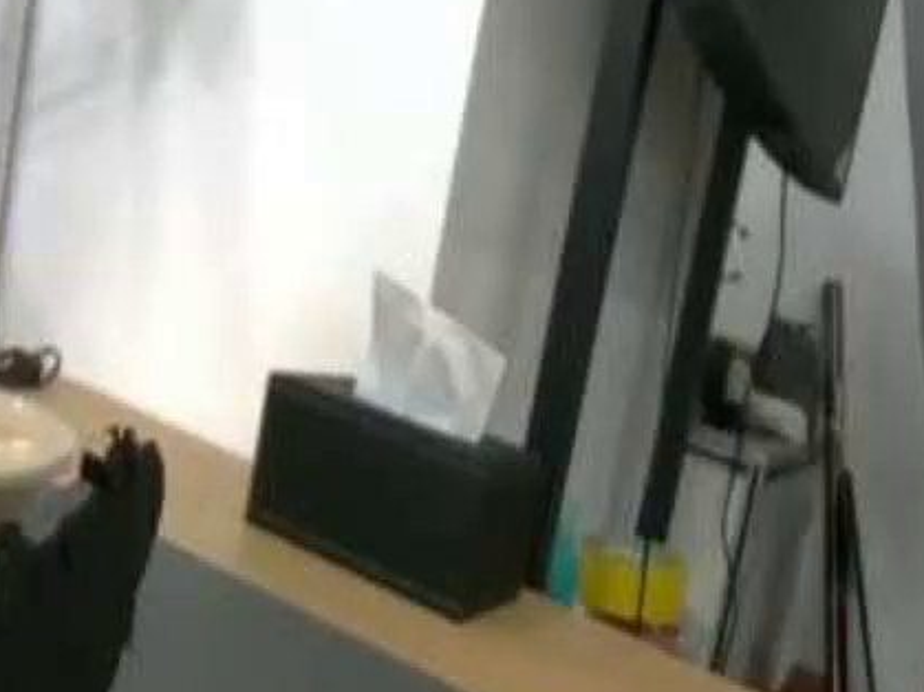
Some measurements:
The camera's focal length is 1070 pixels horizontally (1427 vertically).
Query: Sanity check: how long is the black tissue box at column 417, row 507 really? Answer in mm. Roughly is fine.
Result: roughly 229mm
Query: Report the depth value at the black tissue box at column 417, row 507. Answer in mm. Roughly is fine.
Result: roughly 806mm
